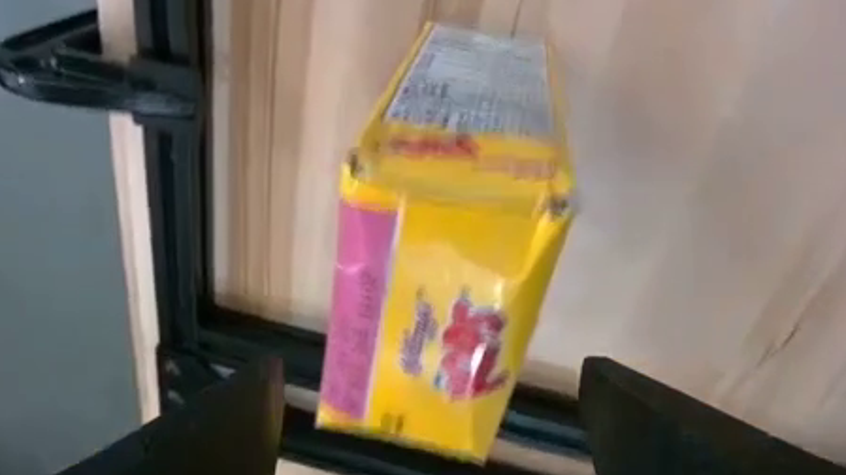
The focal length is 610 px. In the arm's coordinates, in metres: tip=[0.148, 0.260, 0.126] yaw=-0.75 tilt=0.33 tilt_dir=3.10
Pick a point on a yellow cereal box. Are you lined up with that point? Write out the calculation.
Yellow cereal box: at (449, 236)
Going straight down, the gripper lands at: (451, 347)
Error right in the picture ≈ -0.001 m
Error up in the picture ≈ 0.023 m
Picture right, in the arm's axes = (cos(yaw), sin(yaw)) = (cos(-0.75), sin(-0.75)) = (0.732, -0.682)
Picture up, in the arm's axes = (-sin(yaw), cos(yaw)) = (0.682, 0.732)
Move = error right * picture right + error up * picture up = -0.001 * (0.732, -0.682) + 0.023 * (0.682, 0.732) = (0.015, 0.018) m
Goal = tip + move = (0.148, 0.260) + (0.015, 0.018) = (0.163, 0.278) m
Distance to move = sqrt(0.015^2 + 0.018^2) = 0.023 m
Lined up (within 0.02 m)? 0.023 >= 0.02, so no
